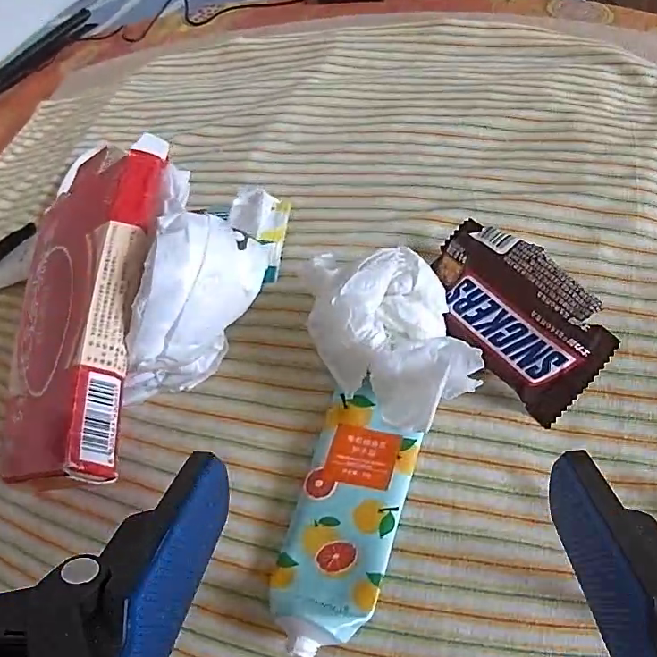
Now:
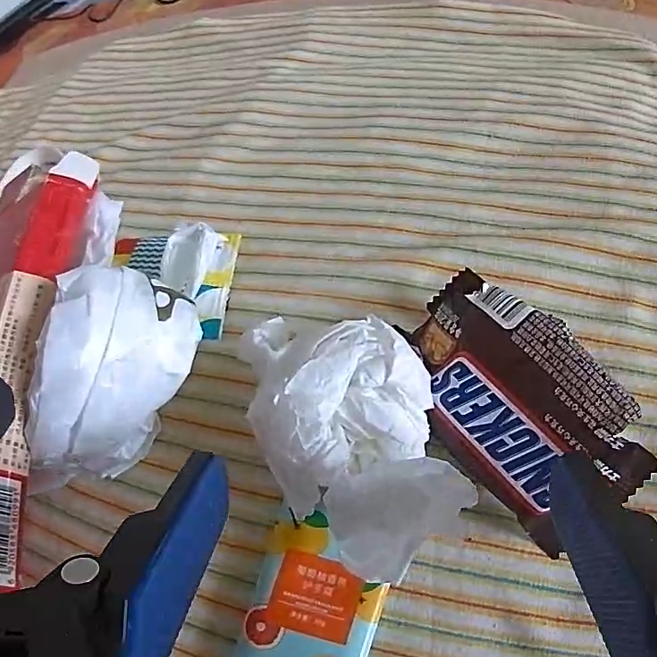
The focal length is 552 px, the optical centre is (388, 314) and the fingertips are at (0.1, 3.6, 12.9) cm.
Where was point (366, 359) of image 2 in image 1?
[398, 273]
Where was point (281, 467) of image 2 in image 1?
[335, 356]
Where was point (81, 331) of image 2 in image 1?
[182, 253]
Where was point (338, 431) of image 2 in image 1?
[378, 325]
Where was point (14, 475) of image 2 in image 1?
[115, 374]
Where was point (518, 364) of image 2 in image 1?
[509, 277]
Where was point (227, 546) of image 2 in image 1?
[287, 431]
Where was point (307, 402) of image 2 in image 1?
[357, 300]
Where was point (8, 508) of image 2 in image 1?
[110, 400]
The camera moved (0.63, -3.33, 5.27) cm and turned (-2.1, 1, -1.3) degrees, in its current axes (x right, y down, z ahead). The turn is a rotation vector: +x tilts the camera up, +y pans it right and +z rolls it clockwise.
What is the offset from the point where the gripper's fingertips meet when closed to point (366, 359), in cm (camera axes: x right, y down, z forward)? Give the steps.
In image 1: (398, 273)
Lens distortion: small
Without the rotation = (398, 273) rotated by (2.1, -1, 1.3) degrees = (390, 253)
Disparity in y = 253 - 359 = -106 px
Pixels from centre = 253 - 314 = -61 px
Depth = (focal length * move down - pixels from centre * move ahead) / disparity = (552 * (-3.33) - (-61) * 5.27) / (-106) = (-1838.16 - (-321.47)) / (-106) = -1516.69 / (-106) = 14.3 cm
Right of the camera = (x - centre x) * depth / focal length = (366 - 388) * 14.3 / 552 = -0.6 cm
Down from the camera = (y - centre y) * depth / focal length = (359 - 314) * 14.3 / 552 = 1.2 cm
From the fingertips = (right, down, depth) - fingertips = (-0.6, 1.2, 14.3) - (0.1, 3.6, 12.9) = (-0.7, -2.4, 1.4) cm
Would closing now pinch that exact spot? no
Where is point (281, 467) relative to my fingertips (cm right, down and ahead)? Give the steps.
In image 1: (335, 356)
Lens distortion: small
Without the rotation = (335, 356) rotated by (2.1, -1, 1.3) degrees = (325, 334)
Disparity in y = 334 - 467 = -133 px
Pixels from centre = 334 - 314 = 20 px
Depth = (focal length * move down - pixels from centre * move ahead) / disparity = (552 * (-3.33) - 20 * 5.27) / (-133) = (-1838.16 - 105.4) / (-133) = -1943.56 / (-133) = 14.6 cm
Right of the camera ≈ -2.9 cm
Down from the camera ≈ 4.2 cm
From the fingertips = (right, down, depth) - fingertips = (-2.9, 4.2, 14.6) - (0.1, 3.6, 12.9) = (-3.0, 0.6, 1.7) cm
Would closing now pinch that exact spot? maybe
